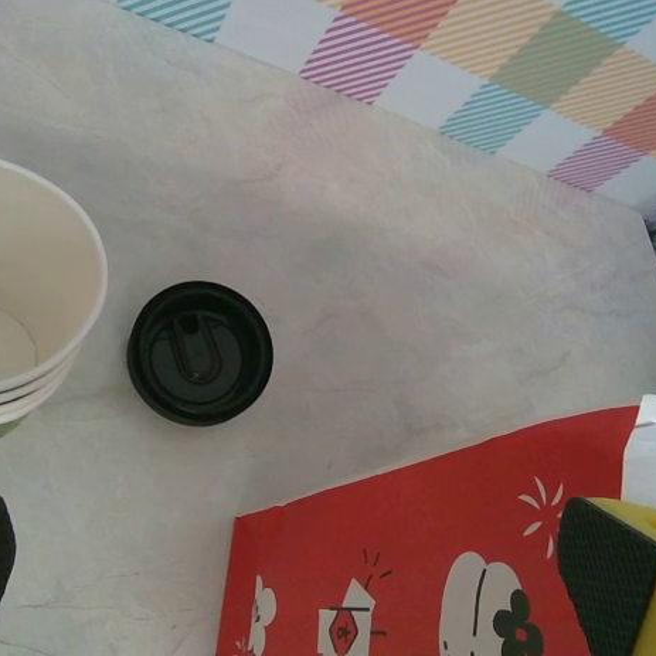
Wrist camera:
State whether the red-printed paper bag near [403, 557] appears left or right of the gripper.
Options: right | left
right

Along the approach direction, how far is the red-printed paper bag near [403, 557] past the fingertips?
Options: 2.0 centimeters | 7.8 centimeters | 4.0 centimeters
7.8 centimeters

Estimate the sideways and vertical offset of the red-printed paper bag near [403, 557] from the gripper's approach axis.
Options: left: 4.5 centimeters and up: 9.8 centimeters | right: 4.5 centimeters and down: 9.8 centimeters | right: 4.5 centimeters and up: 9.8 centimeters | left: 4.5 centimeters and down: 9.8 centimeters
right: 4.5 centimeters and down: 9.8 centimeters

